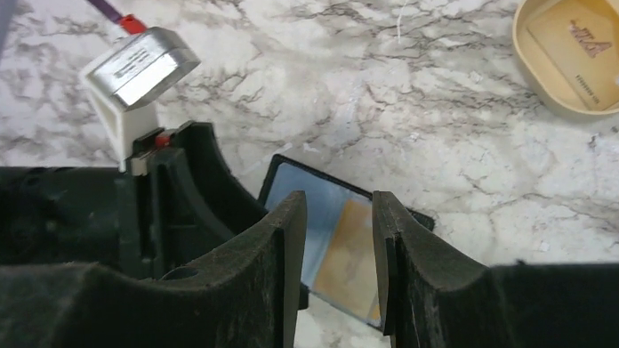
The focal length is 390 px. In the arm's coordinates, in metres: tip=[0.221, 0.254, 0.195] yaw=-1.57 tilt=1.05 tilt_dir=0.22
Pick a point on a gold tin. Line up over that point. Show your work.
Gold tin: at (527, 60)
Going straight down, the gripper lands at: (424, 199)
Gap right in the picture ≈ 0.084 m
Gap up in the picture ≈ 0.107 m
Picture right, in the arm's axes = (cos(yaw), sin(yaw)) = (cos(-1.57), sin(-1.57)) = (0.001, -1.000)
Picture up, in the arm's axes = (-sin(yaw), cos(yaw)) = (1.000, 0.001)
Move = gap right × picture right + gap up × picture up = 0.084 × (0.001, -1.000) + 0.107 × (1.000, 0.001) = (0.107, -0.084) m
Goal = tip + move = (0.221, 0.254) + (0.107, -0.084) = (0.328, 0.170) m
Length of the move = √(0.107² + (-0.084)²) = 0.136 m
Lined up before moving (within 0.02 m)? 0.136 ≥ 0.02, so no
